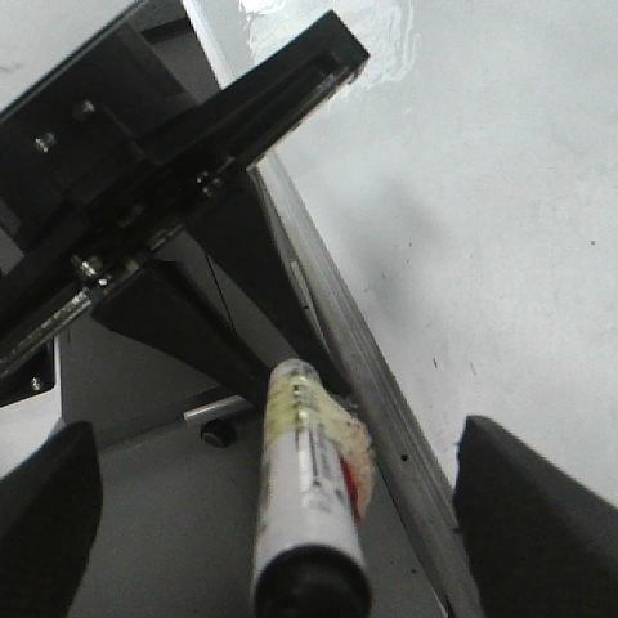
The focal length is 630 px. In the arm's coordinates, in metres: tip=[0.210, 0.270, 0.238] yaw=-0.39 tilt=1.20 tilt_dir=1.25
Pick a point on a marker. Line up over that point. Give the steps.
Marker: pixel (310, 502)
Spot straight below the gripper: (286, 466)
Offset right in the picture ≈ 0.007 m
Offset up in the picture ≈ -0.022 m
Picture right, in the arm's axes = (cos(yaw), sin(yaw)) = (cos(-0.39), sin(-0.39)) = (0.925, -0.380)
Picture up, in the arm's axes = (-sin(yaw), cos(yaw)) = (0.380, 0.925)
Move = offset right × picture right + offset up × picture up = 0.007 × (0.925, -0.380) + (-0.022) × (0.380, 0.925) = (-0.002, -0.023) m
Target = tip + move = (0.210, 0.270) + (-0.002, -0.023) = (0.208, 0.247) m
Distance to move = √((-0.002)² + (-0.023)²) = 0.023 m
Lined up before the move (within 0.02 m)? 0.023 ≥ 0.02, so no
